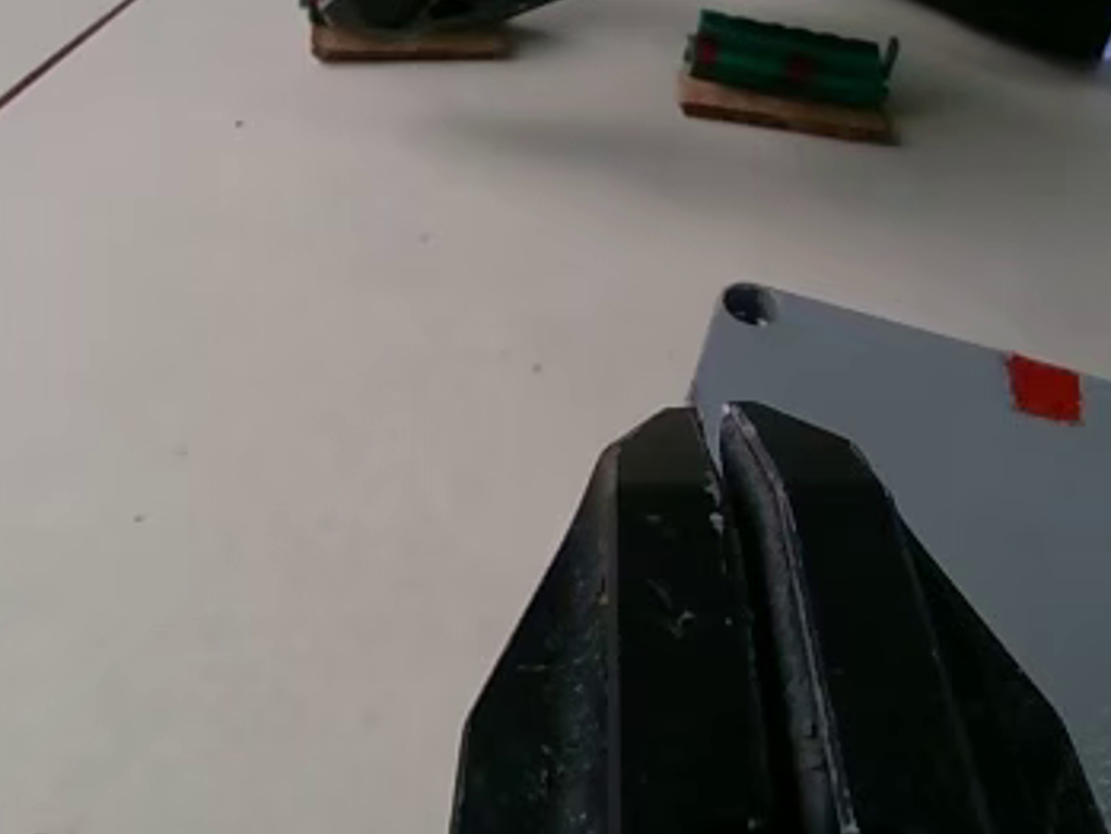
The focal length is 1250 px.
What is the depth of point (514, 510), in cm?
20.0
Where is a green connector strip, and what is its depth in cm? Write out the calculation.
Position in the image: (756, 55)
Endpoints: (690, 46), (888, 75)
Size in pixels = √((888 − 690)² + (75 − 46)²) = 200 px
Actual size ≈ 4.5 cm
Distance = focal length × actual size ÷ size in pixels = 1250 × 4.5 ÷ 200 = 28.1 cm
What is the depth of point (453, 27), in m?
0.285
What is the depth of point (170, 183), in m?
0.244
